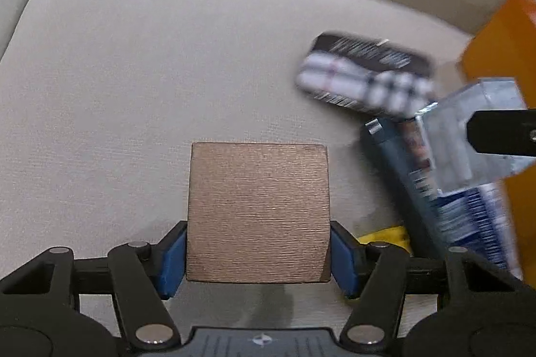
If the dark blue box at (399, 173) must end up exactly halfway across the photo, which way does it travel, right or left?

Left.

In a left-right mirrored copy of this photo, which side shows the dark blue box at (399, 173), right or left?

Left.

